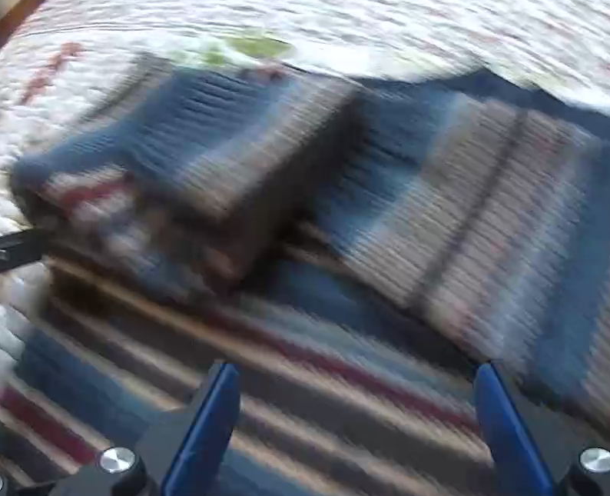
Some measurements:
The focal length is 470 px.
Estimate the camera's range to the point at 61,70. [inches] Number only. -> 18.6
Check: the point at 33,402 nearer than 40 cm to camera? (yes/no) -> Yes.
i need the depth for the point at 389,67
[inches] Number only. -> 12.7
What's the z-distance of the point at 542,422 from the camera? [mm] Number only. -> 84
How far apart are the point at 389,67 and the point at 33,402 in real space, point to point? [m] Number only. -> 0.334
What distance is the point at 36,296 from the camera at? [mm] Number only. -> 292
